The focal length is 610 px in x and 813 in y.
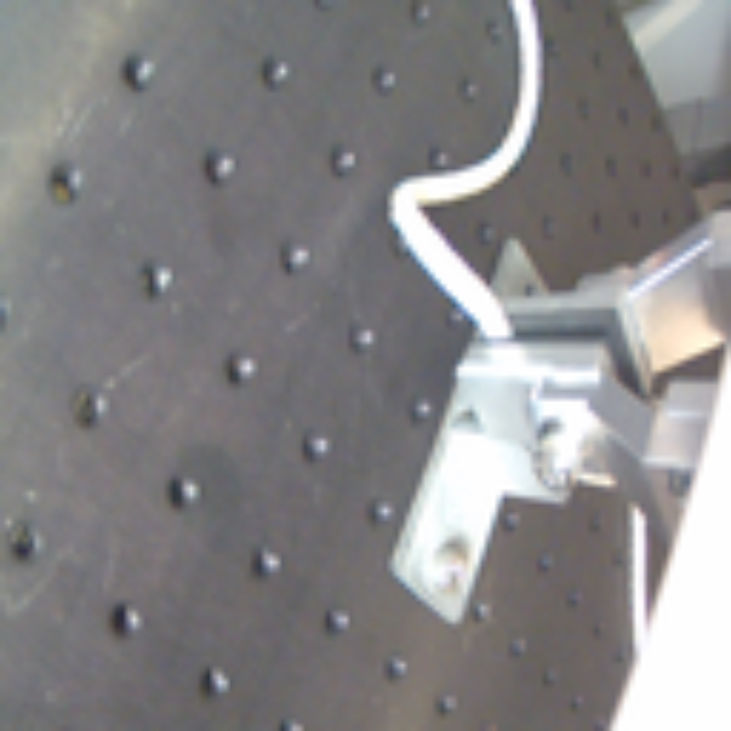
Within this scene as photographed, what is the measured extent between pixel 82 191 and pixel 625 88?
0.228 meters

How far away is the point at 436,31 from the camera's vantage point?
0.173 meters

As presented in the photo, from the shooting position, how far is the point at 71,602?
0.364ft

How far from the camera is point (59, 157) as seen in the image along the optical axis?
11.0 cm

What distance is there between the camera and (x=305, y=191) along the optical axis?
14.5cm

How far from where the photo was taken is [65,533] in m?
0.111

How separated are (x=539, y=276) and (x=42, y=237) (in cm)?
15.4

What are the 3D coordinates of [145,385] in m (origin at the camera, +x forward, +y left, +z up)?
(0.122, 0.045, -0.002)

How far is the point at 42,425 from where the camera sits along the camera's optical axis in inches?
4.27

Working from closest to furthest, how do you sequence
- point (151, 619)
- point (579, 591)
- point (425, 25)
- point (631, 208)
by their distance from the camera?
point (151, 619)
point (425, 25)
point (579, 591)
point (631, 208)

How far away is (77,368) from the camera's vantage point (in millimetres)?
113

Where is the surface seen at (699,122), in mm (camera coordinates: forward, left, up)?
(706, -449, 247)

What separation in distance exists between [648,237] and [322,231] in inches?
6.87

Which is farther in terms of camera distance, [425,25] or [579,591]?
[579,591]

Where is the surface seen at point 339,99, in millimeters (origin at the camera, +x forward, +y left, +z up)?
(152, 6, 53)

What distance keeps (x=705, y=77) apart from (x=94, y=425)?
1123 mm

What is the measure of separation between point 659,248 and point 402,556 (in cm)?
18.0

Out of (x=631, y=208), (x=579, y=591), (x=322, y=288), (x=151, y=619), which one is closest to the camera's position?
(x=151, y=619)

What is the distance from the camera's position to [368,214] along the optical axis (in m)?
0.157

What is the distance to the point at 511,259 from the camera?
187mm

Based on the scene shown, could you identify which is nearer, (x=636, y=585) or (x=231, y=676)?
(x=231, y=676)

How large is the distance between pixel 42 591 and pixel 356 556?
0.078 m

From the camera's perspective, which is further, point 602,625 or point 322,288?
point 602,625
